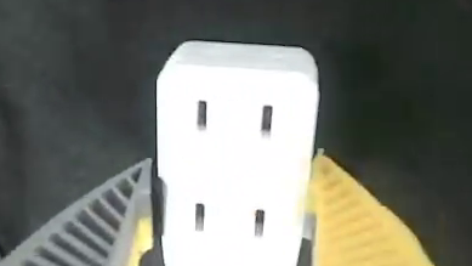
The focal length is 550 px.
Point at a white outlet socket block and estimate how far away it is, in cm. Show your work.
Location: (236, 105)
Opposite edges: (158, 165), (309, 176)
Size in pixels = sqrt((309 - 158)^2 + (176 - 165)^2) = 151 px
Real size ≈ 3.0 cm
Depth = focal length * real size / size in pixels = 550 * 3.0 / 151 = 10.9 cm
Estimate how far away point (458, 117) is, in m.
0.118
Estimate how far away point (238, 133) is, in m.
0.105
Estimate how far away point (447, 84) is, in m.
0.116
